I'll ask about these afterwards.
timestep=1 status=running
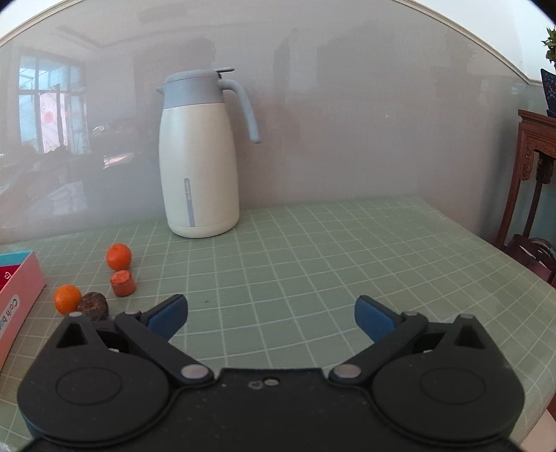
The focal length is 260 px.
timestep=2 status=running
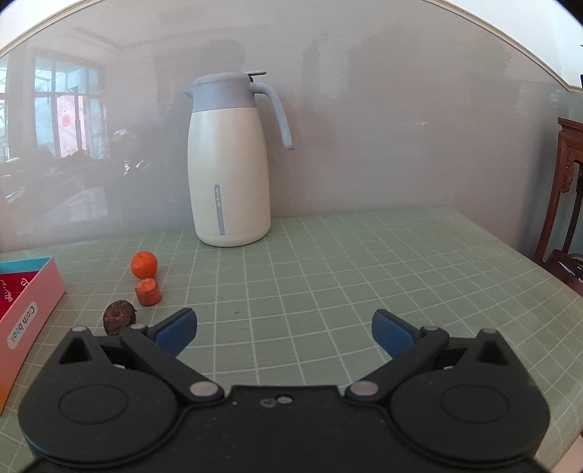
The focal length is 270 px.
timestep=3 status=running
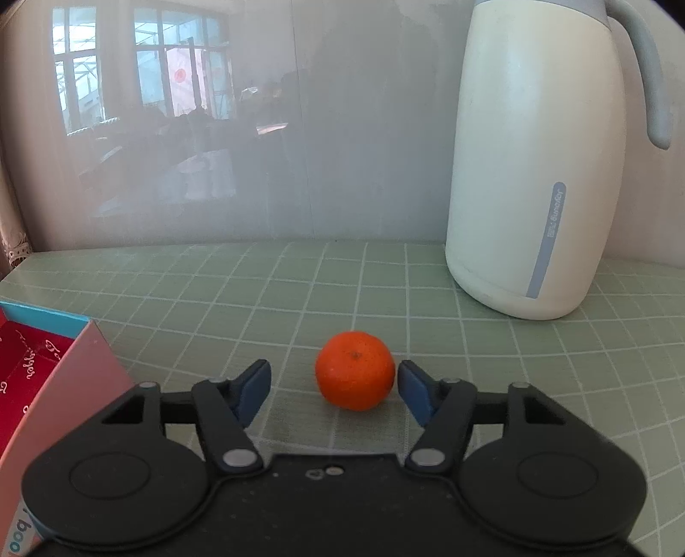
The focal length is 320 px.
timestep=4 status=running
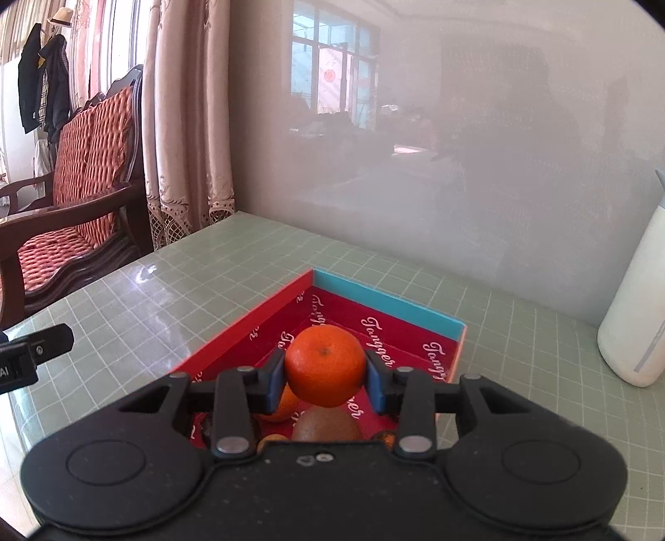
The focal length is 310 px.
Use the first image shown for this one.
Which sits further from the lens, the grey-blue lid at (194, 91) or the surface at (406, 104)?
The surface at (406, 104).
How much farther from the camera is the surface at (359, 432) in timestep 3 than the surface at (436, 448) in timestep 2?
11.5 centimetres.
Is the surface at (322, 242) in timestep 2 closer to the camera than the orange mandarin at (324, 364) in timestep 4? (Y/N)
N.
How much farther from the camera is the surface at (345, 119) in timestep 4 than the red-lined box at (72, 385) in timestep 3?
35.0 centimetres.
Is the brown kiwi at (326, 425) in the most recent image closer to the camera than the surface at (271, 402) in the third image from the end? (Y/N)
N.
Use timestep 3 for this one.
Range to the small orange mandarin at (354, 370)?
14.2 centimetres.
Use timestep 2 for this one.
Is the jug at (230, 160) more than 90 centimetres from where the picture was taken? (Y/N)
N.
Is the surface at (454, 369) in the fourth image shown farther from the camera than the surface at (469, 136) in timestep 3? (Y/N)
Y.
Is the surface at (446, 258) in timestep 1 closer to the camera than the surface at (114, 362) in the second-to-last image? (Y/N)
N.
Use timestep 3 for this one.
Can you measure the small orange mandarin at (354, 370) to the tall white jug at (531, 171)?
14.6 centimetres.
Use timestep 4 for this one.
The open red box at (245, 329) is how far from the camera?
25.7 centimetres.
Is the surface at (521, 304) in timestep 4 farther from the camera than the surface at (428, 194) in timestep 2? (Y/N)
N.
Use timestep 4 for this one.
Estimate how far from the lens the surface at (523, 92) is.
29.6 centimetres.
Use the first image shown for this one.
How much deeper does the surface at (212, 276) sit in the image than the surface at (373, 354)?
25.8 centimetres.
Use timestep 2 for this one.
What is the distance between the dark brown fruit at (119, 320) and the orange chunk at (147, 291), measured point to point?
5.6 centimetres.
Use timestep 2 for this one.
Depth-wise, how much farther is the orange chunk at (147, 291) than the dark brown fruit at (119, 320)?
5.0 centimetres.
